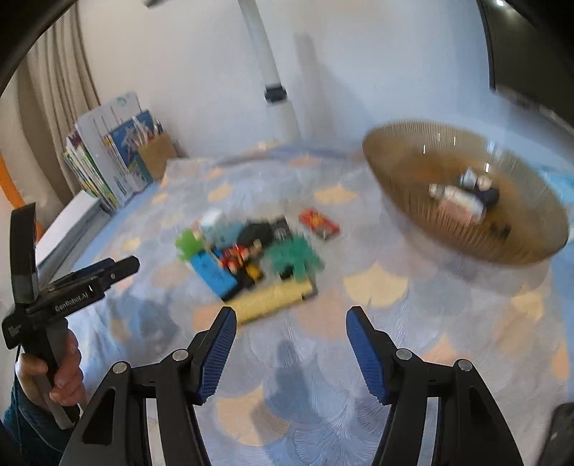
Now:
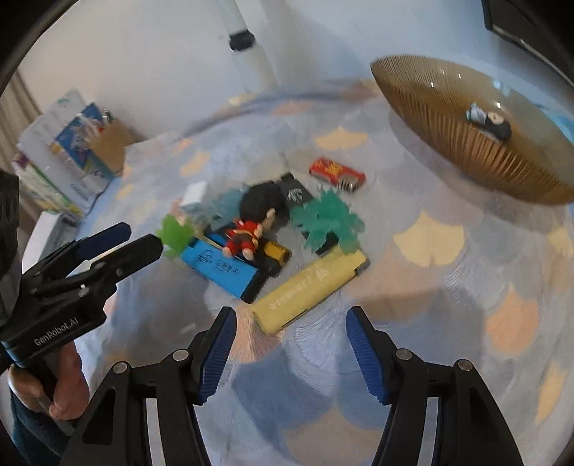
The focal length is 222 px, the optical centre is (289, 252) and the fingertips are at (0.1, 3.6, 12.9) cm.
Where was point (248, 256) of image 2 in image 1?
[233, 271]
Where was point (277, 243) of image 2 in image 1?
[257, 266]
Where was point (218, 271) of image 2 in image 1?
[212, 277]
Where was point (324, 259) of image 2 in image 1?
[284, 284]
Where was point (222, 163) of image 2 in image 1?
[240, 198]
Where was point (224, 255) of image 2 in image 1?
[219, 267]
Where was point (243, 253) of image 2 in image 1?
[230, 268]
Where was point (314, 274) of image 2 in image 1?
[273, 292]
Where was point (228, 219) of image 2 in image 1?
[228, 242]
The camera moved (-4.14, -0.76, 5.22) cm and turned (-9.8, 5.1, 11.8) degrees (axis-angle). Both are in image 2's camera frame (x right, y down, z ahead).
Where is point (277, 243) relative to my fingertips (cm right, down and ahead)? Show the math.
In image 1: (257, 266)
Lens distortion: small
Without the rotation = (257, 266) rotated by (9.8, -5.1, -11.8) degrees = (236, 237)
Shift in x = 236 − 277 = -41 px
Pixels from centre = 236 − 289 = -53 px
Depth = (focal length × move right − pixels from centre × move ahead) ÷ shift = (222 × (-4.14) − (-53) × 5.22) ÷ (-41) = (-919.08 − (-276.66)) ÷ (-41) = -642.42 ÷ (-41) = 15.7 cm
Right of the camera = (x − centre x) × depth ÷ focal length = (277 − 289) × 15.7 ÷ 222 = -0.8 cm
Down from the camera = (y − centre y) × depth ÷ focal length = (243 − 252) × 15.7 ÷ 222 = -0.6 cm
Offset = (right, down, depth) − fingertips = (-0.8, -0.6, 15.7) − (0.1, 3.6, 12.9) = (-0.9, -4.2, 2.8) cm
Is that point where the fingertips would close? no
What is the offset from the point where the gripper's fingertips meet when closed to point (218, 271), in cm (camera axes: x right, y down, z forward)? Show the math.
In image 1: (212, 277)
Lens distortion: too large to triangulate
Depth ≈ 15.2 cm
Right of the camera = (x − centre x) × depth ÷ focal length = (218 − 289) × 15.2 ÷ 222 = -4.9 cm
Down from the camera = (y − centre y) × depth ÷ focal length = (271 − 252) × 15.2 ÷ 222 = 1.3 cm
Offset = (right, down, depth) − fingertips = (-4.9, 1.3, 15.2) − (0.1, 3.6, 12.9) = (-5.0, -2.3, 2.3) cm
Is that point where the fingertips would close? no
